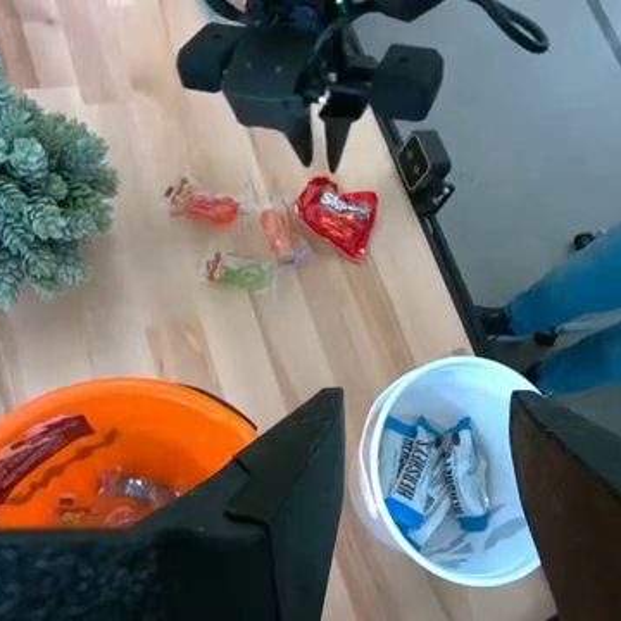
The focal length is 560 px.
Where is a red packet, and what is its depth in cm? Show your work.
Pixel: (337, 214)
Edge pixels: (297, 206), (371, 229)
Span in pixels = sqrt((371 - 297)^2 + (229 - 206)^2) = 77 px
True span: about 7.1 cm
Distance = focal length * true span / span in pixels = 560 * 7.1 / 77 = 51.6 cm
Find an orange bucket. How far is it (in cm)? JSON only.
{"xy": [150, 430], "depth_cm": 34.0}
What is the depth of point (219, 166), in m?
0.509
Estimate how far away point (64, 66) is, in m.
0.492
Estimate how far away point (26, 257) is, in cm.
33.3
